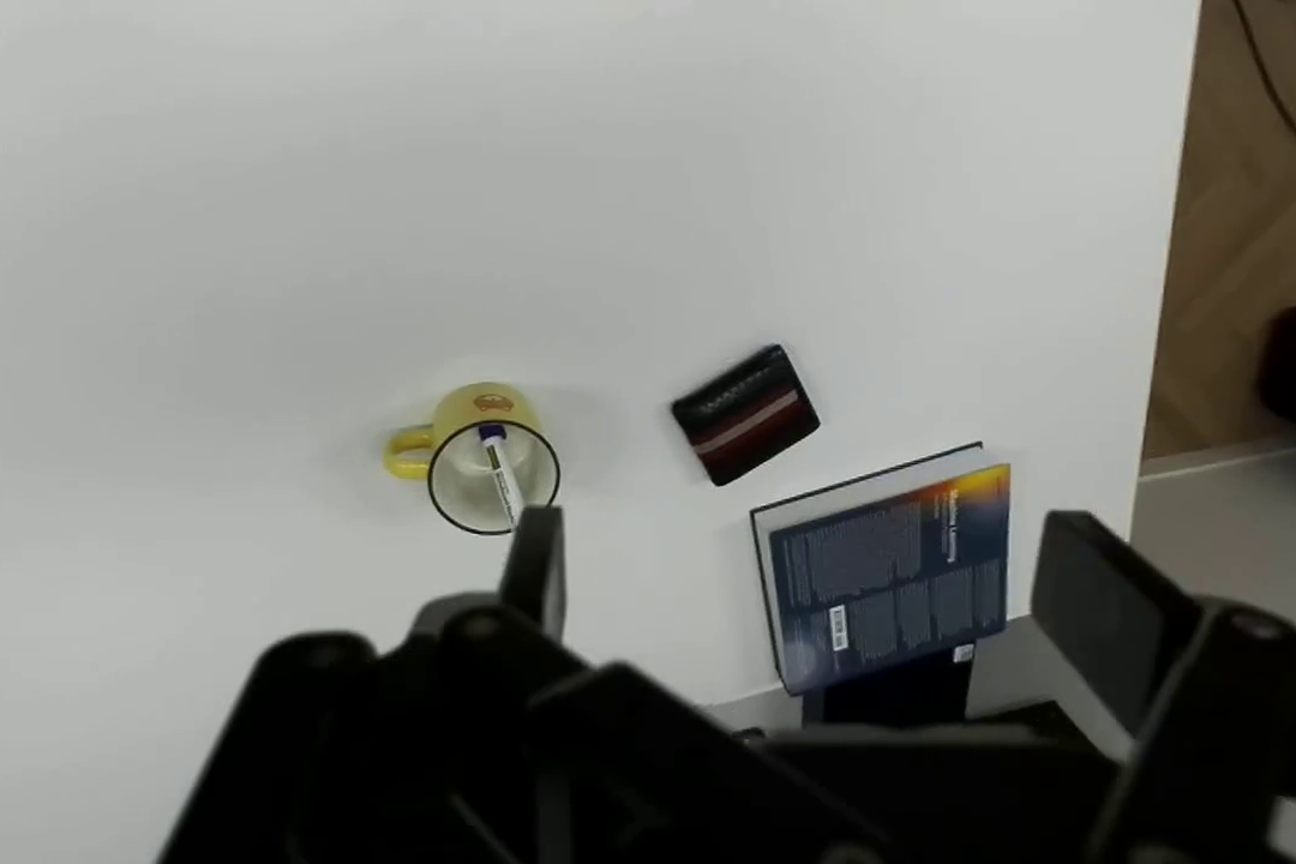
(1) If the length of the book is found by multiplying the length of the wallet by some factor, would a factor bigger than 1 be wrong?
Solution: no
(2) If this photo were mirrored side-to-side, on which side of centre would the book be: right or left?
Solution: left
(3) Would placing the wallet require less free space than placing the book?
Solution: yes
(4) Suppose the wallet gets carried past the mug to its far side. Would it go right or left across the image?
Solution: left
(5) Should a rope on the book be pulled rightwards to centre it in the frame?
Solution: no
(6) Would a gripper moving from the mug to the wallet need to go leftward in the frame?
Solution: no
